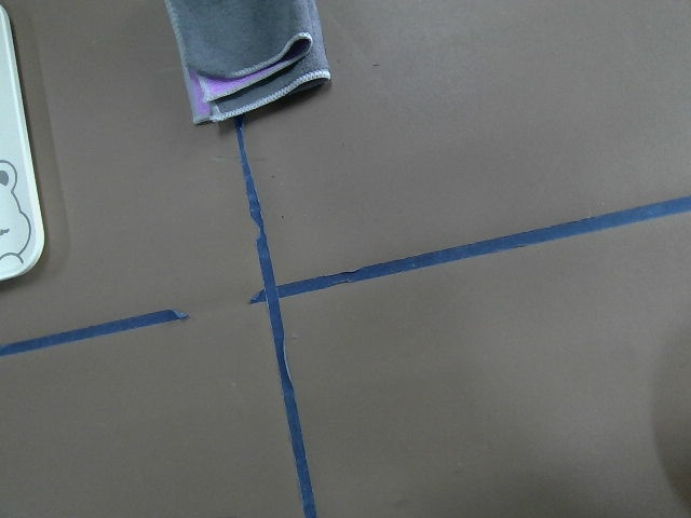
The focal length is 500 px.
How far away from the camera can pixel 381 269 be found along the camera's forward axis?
379 millimetres

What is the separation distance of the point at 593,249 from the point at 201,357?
1.013ft

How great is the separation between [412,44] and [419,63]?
0.01 m

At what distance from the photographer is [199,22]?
405 millimetres

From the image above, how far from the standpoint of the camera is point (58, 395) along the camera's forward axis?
43.4 centimetres

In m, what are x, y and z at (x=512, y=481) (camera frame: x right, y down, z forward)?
(0.117, 0.158, 0.352)

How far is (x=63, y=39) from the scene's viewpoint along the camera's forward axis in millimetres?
451

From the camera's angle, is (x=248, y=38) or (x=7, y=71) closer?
(x=248, y=38)

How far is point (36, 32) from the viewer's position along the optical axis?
458mm

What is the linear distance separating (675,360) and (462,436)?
151 mm

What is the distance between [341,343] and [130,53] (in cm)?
31.1

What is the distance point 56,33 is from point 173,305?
10.83 inches

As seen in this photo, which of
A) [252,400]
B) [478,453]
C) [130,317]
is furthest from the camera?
[130,317]

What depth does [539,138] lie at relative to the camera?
14.13 inches

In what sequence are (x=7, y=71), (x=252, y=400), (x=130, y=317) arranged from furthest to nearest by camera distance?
1. (x=7, y=71)
2. (x=130, y=317)
3. (x=252, y=400)

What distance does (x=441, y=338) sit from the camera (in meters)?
0.37

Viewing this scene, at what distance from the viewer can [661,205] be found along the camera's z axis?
34.0 centimetres

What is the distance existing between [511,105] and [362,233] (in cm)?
14.4

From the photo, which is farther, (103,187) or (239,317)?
(103,187)

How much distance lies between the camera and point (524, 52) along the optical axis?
0.36m

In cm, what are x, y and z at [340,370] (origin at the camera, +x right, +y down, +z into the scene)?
(-0.5, 8.7, 38.2)

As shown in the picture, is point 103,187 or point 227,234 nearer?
point 227,234

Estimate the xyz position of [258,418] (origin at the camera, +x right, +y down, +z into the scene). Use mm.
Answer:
(-70, 127, 394)
